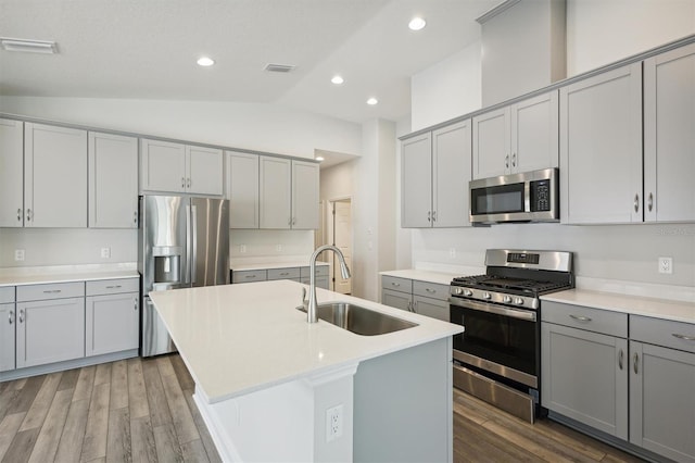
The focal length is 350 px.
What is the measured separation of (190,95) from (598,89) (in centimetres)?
414

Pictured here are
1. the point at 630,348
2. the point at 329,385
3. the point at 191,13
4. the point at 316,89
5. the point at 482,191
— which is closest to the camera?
the point at 329,385

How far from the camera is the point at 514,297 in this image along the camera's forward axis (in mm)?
2520

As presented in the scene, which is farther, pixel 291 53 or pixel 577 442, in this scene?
pixel 291 53

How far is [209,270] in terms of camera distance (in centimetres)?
394

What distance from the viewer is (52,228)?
3650 mm

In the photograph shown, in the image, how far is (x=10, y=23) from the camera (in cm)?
235

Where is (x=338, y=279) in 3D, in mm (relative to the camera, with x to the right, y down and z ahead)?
(-193, 1012, 7281)

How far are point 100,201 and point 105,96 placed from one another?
1.22 meters

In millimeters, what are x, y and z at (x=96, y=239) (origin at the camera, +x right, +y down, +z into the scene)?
(-2801, 91, 3873)

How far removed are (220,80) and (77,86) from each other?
1371 millimetres

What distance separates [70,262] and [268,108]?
3154 mm

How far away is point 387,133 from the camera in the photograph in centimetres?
586

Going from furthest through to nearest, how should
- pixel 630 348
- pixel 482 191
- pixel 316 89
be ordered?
pixel 316 89
pixel 482 191
pixel 630 348

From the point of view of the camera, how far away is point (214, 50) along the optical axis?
3129 mm

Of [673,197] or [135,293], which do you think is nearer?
[673,197]

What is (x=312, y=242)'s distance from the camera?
5602mm

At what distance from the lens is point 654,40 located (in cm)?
235

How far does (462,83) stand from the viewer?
371 cm

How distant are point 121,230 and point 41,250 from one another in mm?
720

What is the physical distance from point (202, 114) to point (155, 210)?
162cm

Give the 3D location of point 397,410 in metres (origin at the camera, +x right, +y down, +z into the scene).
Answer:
(0.22, 0.77, 1.50)

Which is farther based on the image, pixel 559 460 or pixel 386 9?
pixel 386 9
